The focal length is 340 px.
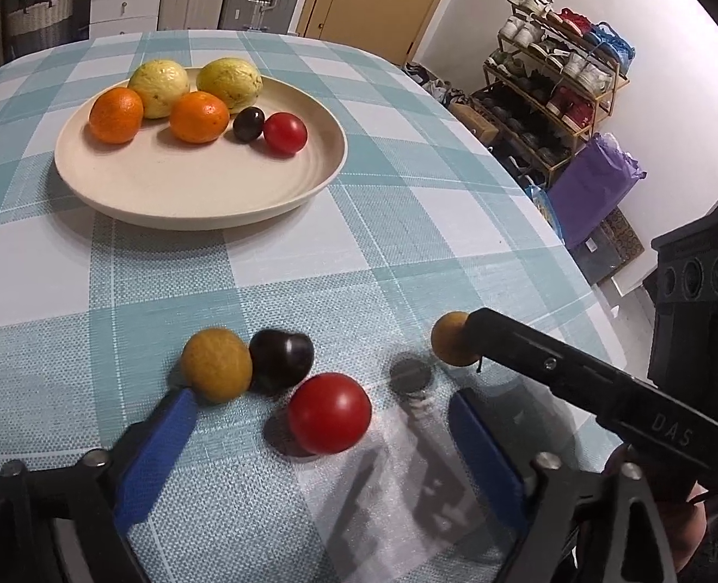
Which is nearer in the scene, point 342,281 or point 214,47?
point 342,281

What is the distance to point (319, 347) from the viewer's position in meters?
0.154

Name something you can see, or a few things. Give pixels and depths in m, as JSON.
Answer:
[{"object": "tan fruit", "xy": [216, 365], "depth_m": 0.107}, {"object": "red tomato", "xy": [329, 413], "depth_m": 0.110}]

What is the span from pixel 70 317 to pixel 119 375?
0.040 metres

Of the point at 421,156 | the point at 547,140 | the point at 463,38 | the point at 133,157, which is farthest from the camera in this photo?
the point at 463,38

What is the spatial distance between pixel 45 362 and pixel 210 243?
0.105 meters

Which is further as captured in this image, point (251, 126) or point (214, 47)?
point (214, 47)

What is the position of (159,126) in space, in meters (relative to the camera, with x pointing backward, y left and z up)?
(-0.194, 0.144, 0.125)

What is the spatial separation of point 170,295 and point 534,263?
287 mm

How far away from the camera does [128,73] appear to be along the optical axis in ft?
0.775

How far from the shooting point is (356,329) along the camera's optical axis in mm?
167

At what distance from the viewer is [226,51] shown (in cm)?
32.5

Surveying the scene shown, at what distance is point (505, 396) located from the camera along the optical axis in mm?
180

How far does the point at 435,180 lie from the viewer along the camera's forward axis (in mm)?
285

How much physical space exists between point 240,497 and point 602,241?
1717mm

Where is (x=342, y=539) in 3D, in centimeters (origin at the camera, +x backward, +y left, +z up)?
(-10.8, 0.4, -10.0)

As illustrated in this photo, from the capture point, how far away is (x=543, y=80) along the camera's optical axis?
126.8 cm

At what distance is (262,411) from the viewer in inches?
5.00
